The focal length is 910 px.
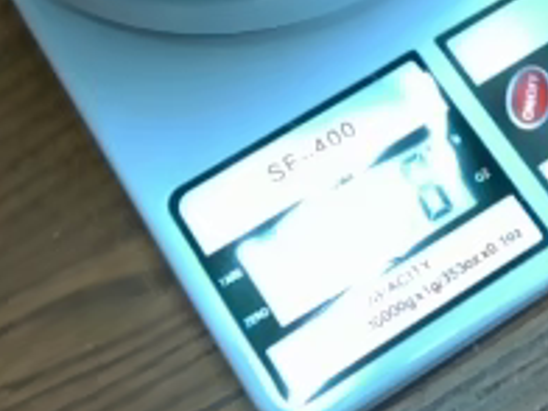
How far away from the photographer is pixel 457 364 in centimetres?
20.3

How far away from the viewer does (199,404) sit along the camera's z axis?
20.9 centimetres

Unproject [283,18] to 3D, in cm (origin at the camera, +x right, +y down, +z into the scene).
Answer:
(0.3, -4.3, 21.2)

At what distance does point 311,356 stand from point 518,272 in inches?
1.91

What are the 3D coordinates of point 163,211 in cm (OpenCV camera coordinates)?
(-2.4, 0.1, 20.8)

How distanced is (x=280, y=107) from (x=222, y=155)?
0.018 metres

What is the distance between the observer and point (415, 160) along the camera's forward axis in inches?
8.06

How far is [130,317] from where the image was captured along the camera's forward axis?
0.221m

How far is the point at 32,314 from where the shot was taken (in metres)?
0.225

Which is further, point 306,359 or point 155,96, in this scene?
point 155,96

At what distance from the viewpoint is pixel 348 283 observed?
197 mm

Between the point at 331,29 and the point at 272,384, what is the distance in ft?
0.279

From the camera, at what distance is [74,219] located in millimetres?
234

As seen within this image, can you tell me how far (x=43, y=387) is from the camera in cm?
21.7

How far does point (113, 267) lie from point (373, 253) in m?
0.067

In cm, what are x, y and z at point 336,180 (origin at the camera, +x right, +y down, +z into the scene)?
(1.5, -0.6, 20.5)

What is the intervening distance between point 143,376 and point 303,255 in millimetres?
48

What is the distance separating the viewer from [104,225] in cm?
23.2

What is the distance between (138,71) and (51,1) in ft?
0.106

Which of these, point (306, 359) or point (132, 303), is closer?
point (306, 359)
